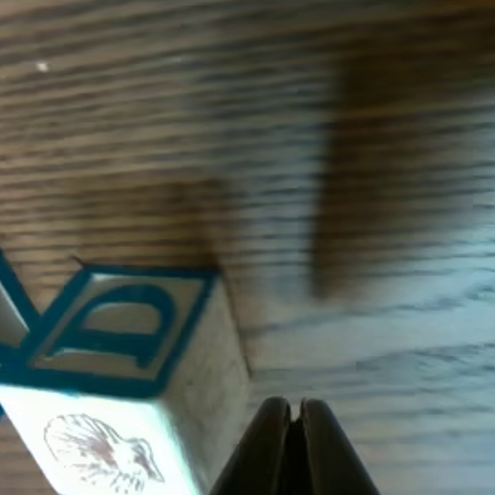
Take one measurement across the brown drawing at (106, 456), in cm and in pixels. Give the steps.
Actual span ≈ 2.0 cm
Edge pixels: (46, 429), (160, 481)
Span in pixels = √((160 − 46)² + (481 − 429)²) = 125 px
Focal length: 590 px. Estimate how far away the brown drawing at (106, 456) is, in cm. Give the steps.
Distance = focal length × actual span ÷ span in pixels = 590 × 2.0 ÷ 125 = 9.4 cm
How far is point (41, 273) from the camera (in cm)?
11.9
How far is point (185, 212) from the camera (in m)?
0.102
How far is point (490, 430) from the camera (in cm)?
11.7
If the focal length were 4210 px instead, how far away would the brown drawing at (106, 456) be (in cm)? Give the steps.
Distance = focal length × actual span ÷ span in pixels = 4210 × 2.0 ÷ 125 = 67.4 cm
